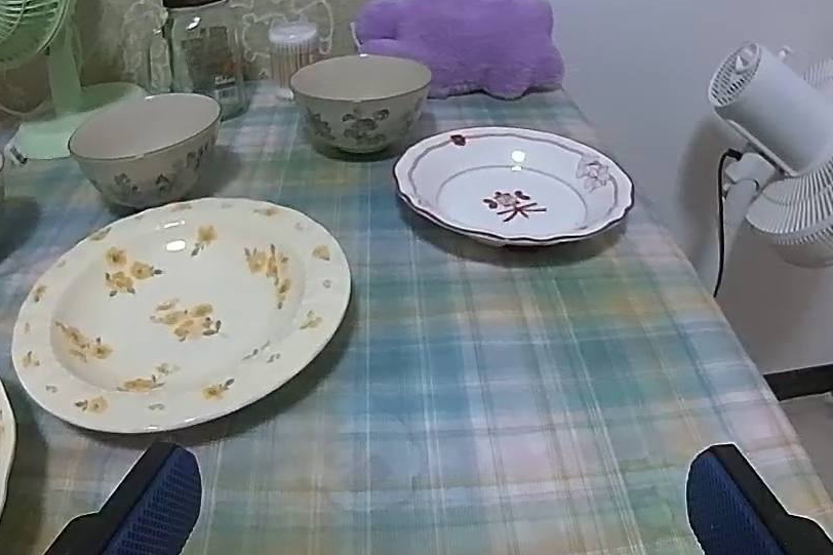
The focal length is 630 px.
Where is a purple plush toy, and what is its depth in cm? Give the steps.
Position in the image: (489, 41)
Edge pixels: (356, 39), (553, 42)
Apparent size = √((553 - 356)² + (42 - 39)²) = 197 px
Real size ≈ 21.7 cm
Depth = focal length × real size / apparent size = 630 × 21.7 / 197 = 69.4 cm
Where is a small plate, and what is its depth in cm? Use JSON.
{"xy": [188, 309], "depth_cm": 36.8}
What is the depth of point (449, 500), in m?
0.276
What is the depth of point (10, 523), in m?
0.240
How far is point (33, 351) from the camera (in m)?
0.294
